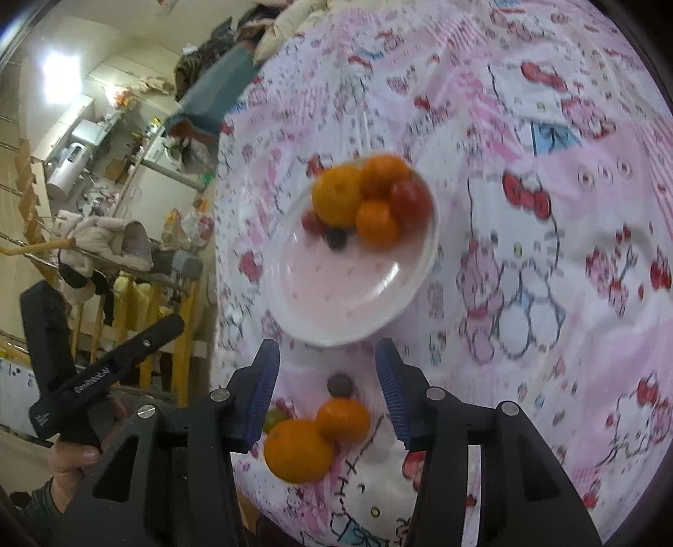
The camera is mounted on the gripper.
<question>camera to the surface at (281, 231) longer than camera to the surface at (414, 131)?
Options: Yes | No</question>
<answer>Yes</answer>
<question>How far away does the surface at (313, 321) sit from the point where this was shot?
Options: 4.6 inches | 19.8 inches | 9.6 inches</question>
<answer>9.6 inches</answer>
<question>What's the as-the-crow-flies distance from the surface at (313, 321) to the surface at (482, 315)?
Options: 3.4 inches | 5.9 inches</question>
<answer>5.9 inches</answer>
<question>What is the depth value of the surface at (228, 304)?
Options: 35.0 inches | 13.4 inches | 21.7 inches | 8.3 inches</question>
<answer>13.4 inches</answer>
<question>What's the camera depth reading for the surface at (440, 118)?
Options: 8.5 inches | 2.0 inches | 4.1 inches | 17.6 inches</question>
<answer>8.5 inches</answer>
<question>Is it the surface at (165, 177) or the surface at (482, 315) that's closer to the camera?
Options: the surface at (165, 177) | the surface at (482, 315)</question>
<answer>the surface at (482, 315)</answer>
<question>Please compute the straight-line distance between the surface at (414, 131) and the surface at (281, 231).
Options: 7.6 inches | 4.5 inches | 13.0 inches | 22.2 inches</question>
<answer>7.6 inches</answer>
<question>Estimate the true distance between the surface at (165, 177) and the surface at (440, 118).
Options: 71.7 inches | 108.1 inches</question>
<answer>108.1 inches</answer>
